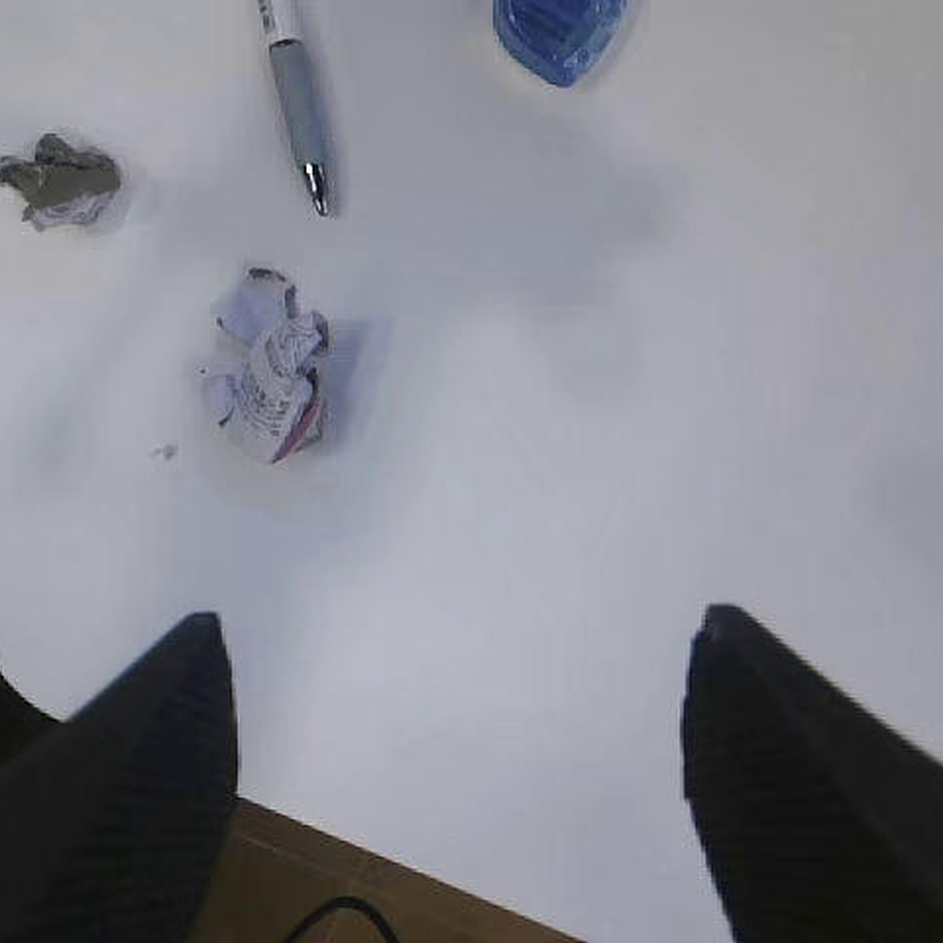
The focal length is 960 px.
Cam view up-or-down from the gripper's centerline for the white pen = up
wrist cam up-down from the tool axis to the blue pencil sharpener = up by 6.0 cm
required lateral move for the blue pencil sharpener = right
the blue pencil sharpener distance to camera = 31.6 cm
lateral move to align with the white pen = left by 4.9 cm
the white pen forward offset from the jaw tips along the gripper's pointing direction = 23.8 cm
